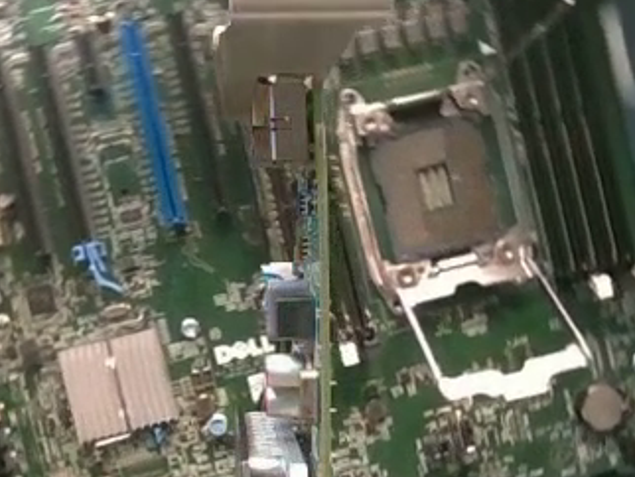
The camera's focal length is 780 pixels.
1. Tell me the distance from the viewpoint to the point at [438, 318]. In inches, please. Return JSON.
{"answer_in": 13.9}
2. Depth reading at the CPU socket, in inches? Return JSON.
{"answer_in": 14.0}
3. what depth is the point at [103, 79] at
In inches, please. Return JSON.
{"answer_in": 13.3}
